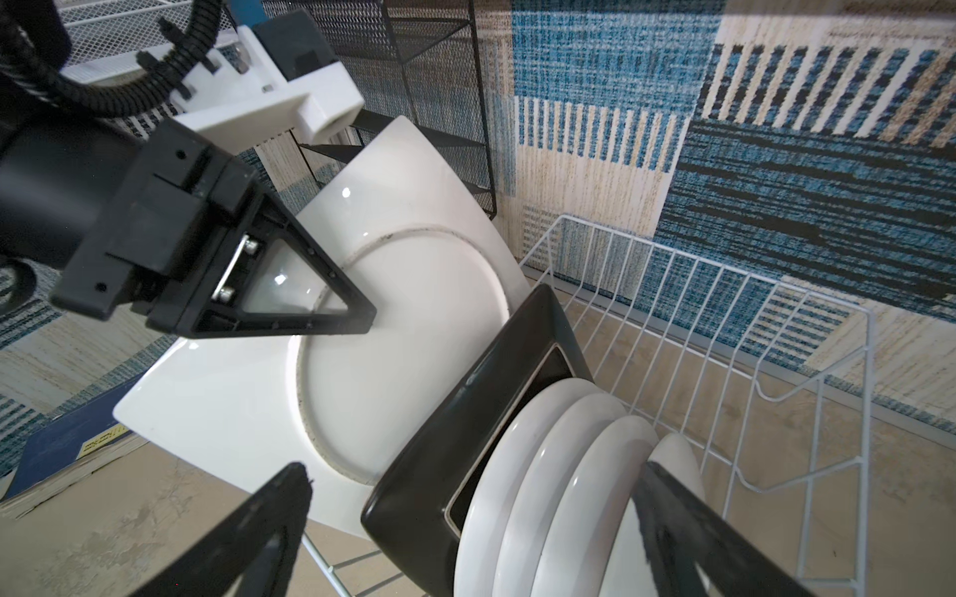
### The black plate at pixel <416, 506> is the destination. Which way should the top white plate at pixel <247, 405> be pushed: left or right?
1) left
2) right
2)

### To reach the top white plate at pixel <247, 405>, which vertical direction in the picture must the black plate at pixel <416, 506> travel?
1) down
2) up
2)

